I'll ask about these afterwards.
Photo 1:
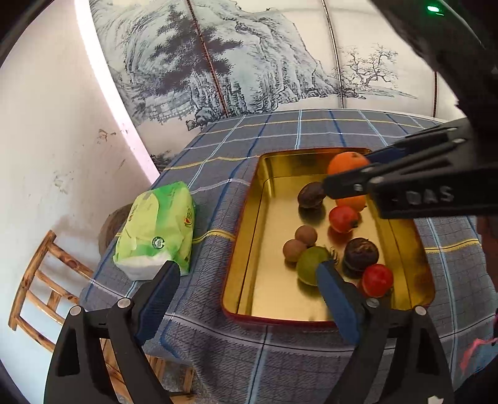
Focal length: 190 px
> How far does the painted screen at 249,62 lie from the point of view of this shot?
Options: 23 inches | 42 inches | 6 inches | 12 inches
23 inches
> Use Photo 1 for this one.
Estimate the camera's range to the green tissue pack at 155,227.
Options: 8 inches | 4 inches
8 inches
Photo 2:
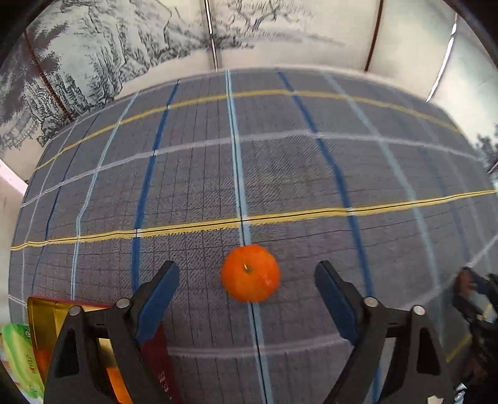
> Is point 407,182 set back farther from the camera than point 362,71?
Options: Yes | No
No
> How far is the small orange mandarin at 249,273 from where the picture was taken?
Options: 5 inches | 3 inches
5 inches
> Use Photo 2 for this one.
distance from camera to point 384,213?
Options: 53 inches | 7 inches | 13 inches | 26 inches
7 inches
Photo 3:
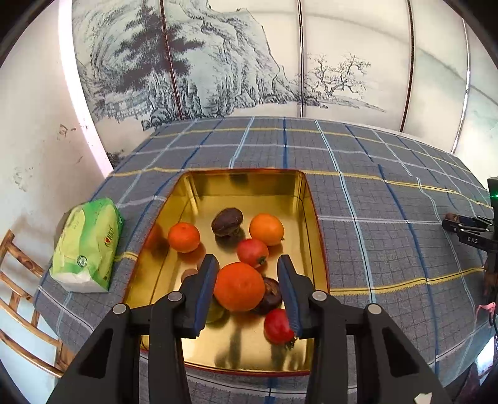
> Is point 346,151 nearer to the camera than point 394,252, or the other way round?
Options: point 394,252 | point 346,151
point 394,252
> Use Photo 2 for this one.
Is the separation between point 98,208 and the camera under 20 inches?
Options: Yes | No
Yes
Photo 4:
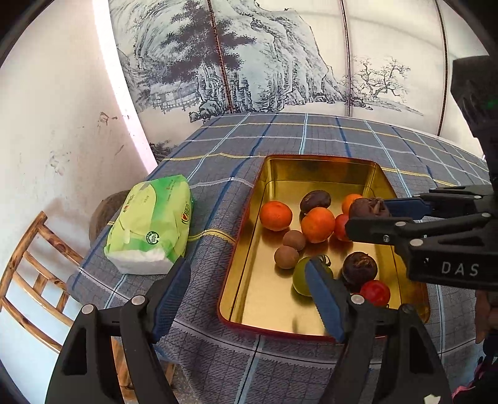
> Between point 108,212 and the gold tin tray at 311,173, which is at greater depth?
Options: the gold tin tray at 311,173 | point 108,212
point 108,212
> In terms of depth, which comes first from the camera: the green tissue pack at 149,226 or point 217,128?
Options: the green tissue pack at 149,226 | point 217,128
the green tissue pack at 149,226
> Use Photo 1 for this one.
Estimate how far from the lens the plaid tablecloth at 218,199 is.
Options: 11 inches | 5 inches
11 inches
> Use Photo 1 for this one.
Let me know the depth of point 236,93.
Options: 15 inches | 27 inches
27 inches
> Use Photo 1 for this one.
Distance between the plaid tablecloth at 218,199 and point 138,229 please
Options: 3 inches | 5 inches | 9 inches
5 inches
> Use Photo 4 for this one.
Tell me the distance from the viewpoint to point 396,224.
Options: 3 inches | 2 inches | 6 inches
3 inches
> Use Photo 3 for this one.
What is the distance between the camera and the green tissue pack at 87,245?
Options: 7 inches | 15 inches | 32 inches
7 inches
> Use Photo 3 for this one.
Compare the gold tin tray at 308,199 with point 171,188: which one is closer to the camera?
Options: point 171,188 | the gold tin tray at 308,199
the gold tin tray at 308,199
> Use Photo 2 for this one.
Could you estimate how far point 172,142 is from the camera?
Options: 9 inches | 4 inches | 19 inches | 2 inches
9 inches
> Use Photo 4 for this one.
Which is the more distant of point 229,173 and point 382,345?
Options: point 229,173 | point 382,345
point 229,173
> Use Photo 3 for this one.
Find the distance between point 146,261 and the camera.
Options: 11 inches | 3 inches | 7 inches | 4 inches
7 inches
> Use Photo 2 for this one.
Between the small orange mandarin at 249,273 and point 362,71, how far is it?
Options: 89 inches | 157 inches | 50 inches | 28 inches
28 inches
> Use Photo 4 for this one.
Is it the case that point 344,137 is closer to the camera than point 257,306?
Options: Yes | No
No
